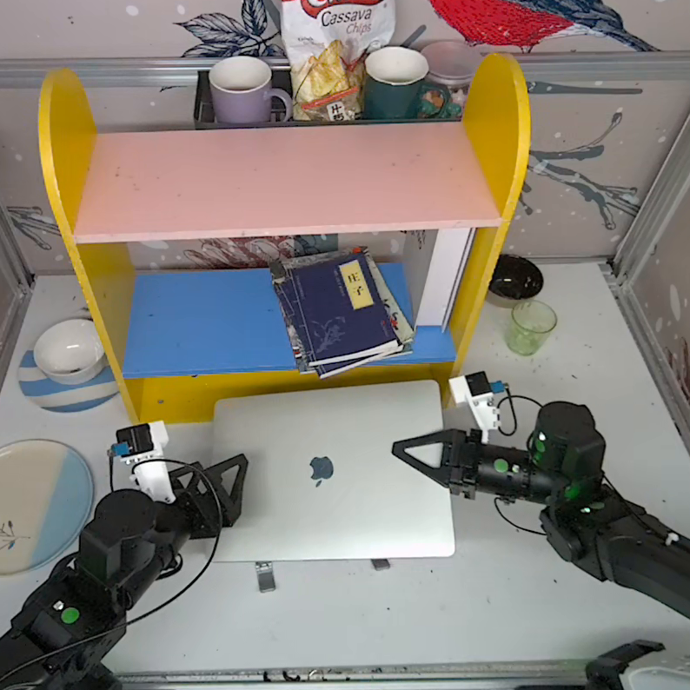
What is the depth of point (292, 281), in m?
0.99
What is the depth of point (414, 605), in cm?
83.9
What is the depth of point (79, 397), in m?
1.03
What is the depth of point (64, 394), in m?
1.04
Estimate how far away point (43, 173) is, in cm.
65.7
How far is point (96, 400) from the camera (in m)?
1.04
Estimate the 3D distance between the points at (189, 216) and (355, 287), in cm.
33.0
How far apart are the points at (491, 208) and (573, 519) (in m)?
0.35
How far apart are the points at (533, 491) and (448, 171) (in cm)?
39.1
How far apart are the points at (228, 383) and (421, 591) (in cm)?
44.3
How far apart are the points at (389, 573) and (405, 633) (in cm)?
7.5
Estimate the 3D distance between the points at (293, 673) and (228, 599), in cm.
12.3
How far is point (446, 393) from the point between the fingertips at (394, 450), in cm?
9.6
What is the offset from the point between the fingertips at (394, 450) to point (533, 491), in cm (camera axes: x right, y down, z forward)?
14.2, 3.1, -7.2
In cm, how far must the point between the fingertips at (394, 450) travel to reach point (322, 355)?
18.3
